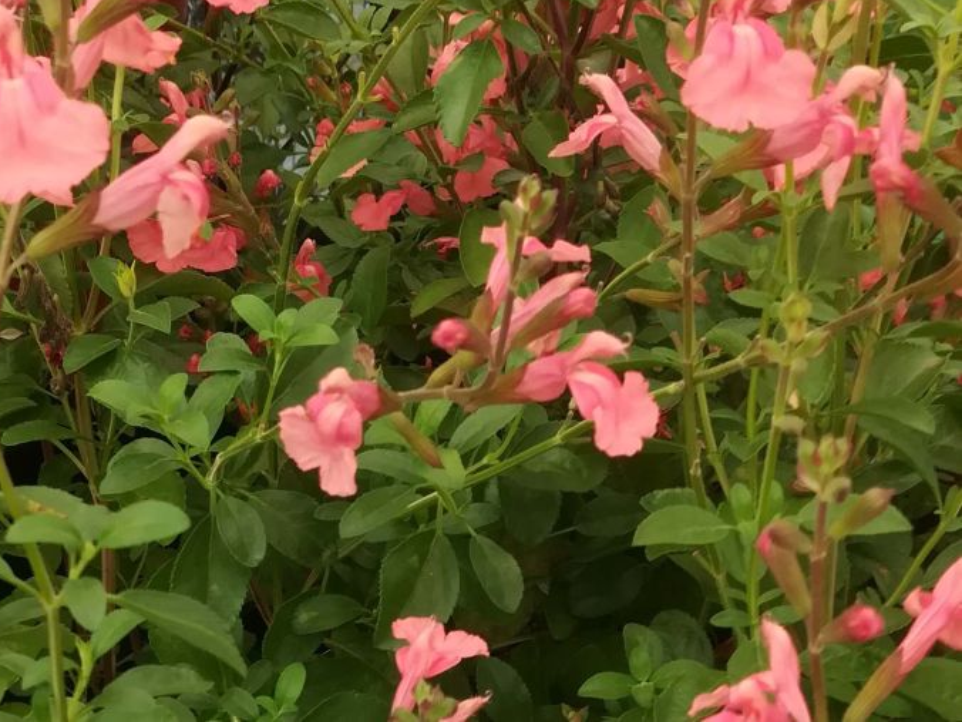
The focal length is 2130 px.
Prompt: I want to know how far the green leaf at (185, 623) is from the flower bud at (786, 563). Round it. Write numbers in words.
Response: Ten centimetres.

